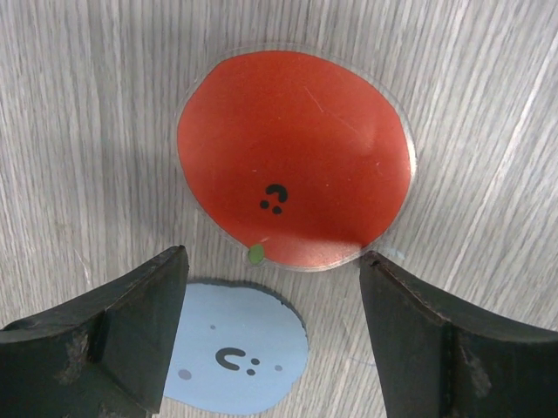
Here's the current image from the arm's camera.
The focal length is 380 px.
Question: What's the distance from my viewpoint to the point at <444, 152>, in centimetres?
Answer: Around 13.0 cm.

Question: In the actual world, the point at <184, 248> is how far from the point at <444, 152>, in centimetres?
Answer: roughly 10.4 cm

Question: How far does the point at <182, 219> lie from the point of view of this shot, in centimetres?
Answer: About 15.2 cm from the camera.

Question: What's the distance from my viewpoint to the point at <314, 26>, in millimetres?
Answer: The depth is 119 mm.

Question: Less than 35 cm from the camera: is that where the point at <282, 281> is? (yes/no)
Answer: yes

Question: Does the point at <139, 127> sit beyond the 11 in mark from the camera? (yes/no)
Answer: no

